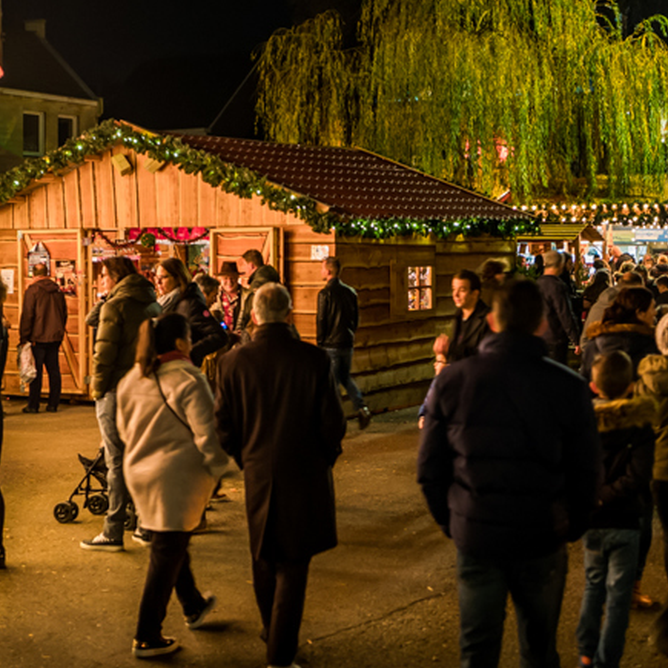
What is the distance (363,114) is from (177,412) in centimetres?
1826

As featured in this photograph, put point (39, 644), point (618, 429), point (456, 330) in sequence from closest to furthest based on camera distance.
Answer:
point (618, 429)
point (39, 644)
point (456, 330)

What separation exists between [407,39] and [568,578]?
1683 centimetres

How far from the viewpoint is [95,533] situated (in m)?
8.07

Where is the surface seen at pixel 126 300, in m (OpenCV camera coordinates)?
(-1.35, -0.22, 7.37)

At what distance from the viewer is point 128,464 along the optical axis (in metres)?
5.50

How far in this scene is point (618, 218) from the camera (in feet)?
83.2

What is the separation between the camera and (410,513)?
864cm

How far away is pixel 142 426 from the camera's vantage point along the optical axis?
17.8ft

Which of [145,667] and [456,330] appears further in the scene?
[456,330]

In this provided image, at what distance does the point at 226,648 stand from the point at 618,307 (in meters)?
2.74

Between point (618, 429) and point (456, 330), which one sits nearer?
point (618, 429)

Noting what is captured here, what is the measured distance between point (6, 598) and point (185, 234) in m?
8.04

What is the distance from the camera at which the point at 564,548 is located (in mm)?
4059

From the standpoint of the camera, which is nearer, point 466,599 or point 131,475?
point 466,599

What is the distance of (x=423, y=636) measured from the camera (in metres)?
5.86

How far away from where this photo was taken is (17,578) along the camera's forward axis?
692 centimetres

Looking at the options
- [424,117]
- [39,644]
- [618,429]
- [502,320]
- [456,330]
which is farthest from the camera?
[424,117]

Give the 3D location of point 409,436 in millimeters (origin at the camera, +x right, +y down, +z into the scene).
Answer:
(797, 1083, 12195)

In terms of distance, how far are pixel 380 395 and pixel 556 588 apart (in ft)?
32.9

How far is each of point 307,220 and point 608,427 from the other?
8168 mm

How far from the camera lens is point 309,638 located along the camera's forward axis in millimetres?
5843

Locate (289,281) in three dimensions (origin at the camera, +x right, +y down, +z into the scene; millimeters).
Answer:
(-518, -611, 13187)
